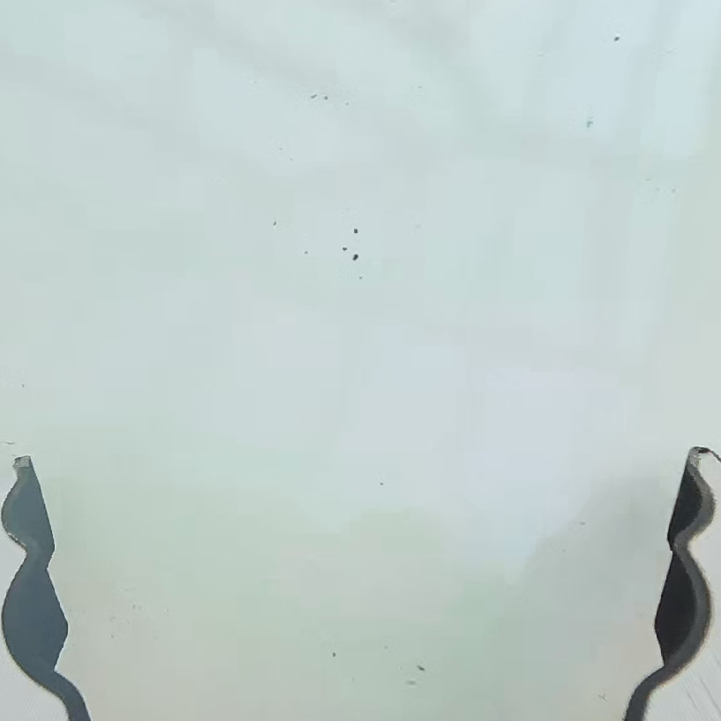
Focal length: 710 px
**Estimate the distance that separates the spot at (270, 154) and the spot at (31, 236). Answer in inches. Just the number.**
2.3

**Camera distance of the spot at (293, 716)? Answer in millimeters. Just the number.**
139

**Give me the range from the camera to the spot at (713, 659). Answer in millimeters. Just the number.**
77

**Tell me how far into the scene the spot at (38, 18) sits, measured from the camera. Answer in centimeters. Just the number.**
18.7

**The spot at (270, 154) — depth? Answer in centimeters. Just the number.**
17.5

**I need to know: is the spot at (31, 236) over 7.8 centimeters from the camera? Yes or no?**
yes

